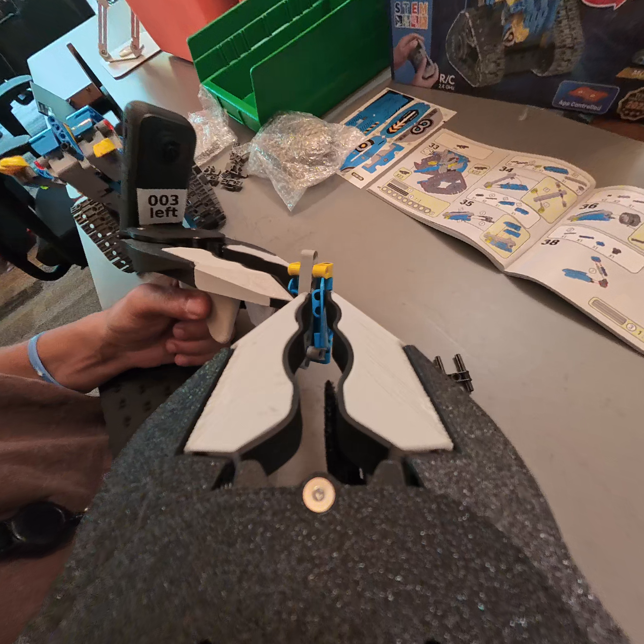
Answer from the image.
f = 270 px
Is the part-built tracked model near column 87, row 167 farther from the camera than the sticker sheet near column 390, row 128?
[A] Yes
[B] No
B
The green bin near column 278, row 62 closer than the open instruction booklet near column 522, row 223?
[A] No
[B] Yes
A
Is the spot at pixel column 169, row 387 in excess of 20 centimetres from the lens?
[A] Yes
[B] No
A
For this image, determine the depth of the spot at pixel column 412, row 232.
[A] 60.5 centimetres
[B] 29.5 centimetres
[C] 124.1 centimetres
B
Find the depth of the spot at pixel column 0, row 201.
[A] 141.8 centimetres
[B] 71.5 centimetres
B
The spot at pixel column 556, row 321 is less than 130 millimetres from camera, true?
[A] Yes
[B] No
B
